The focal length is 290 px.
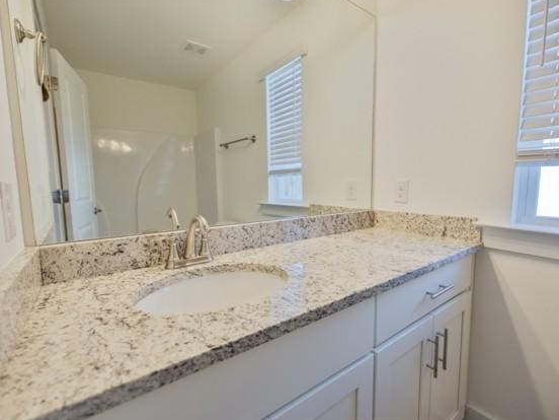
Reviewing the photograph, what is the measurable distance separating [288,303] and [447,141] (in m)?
1.01

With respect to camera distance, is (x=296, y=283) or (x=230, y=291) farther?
(x=230, y=291)

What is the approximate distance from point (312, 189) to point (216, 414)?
42.4 inches

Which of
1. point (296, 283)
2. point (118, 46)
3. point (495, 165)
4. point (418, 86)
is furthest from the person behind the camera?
point (418, 86)

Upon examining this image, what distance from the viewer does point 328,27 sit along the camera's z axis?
1.35 metres

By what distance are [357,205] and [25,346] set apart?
1.32 m

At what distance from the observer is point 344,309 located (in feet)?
2.15

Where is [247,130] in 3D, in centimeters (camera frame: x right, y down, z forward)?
(-13, -32, 117)

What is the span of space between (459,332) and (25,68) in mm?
1595

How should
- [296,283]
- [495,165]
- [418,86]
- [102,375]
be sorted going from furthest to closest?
[418,86] → [495,165] → [296,283] → [102,375]

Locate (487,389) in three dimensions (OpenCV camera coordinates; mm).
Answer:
(839, 720, 1123)

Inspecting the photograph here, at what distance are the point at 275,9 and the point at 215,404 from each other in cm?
135

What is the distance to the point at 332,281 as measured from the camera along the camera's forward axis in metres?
0.73

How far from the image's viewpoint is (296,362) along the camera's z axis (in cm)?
58

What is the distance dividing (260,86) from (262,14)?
271 mm

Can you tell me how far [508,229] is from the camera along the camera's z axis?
39.5 inches

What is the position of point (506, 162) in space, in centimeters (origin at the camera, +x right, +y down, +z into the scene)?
(83, -17, 101)

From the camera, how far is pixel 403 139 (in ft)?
4.37

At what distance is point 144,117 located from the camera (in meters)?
0.92

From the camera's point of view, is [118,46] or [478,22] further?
[478,22]

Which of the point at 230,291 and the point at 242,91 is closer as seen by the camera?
the point at 230,291

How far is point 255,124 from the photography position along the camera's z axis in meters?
1.20

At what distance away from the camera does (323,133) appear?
1.45 meters
